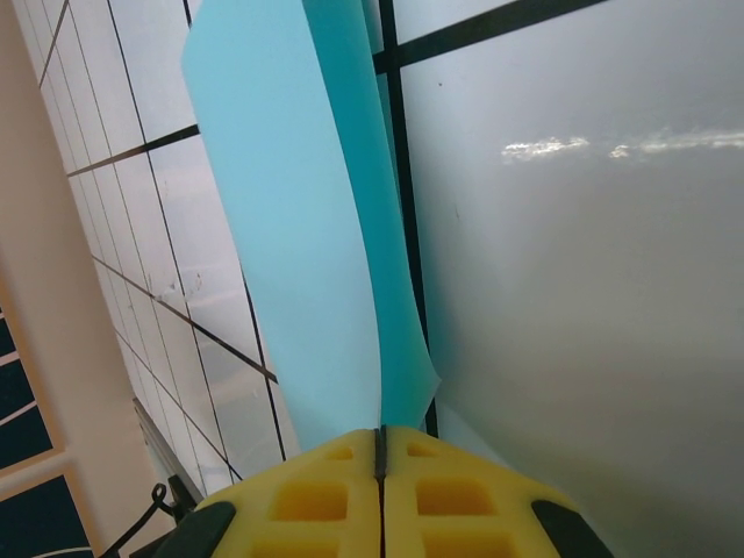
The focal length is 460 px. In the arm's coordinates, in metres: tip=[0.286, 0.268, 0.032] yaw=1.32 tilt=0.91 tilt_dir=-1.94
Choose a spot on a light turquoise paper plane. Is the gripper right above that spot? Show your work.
Light turquoise paper plane: at (280, 72)
Where the gripper would land: (450, 414)
Offset right in the image: about -0.047 m
Offset up in the image: about 0.074 m
Image right, in the arm's axes = (cos(yaw), sin(yaw)) = (cos(1.32), sin(1.32)) = (0.248, 0.969)
Image up, in the arm's axes = (-sin(yaw), cos(yaw)) = (-0.969, 0.248)
Move = offset right * image right + offset up * image up = -0.047 * (0.248, 0.969) + 0.074 * (-0.969, 0.248) = (-0.083, -0.027) m
Goal = tip + move = (0.286, 0.268) + (-0.083, -0.027) = (0.203, 0.241) m
Length of the move = sqrt((-0.083)^2 + (-0.027)^2) = 0.087 m
Lined up (within 0.02 m)? 0.087 >= 0.02, so no
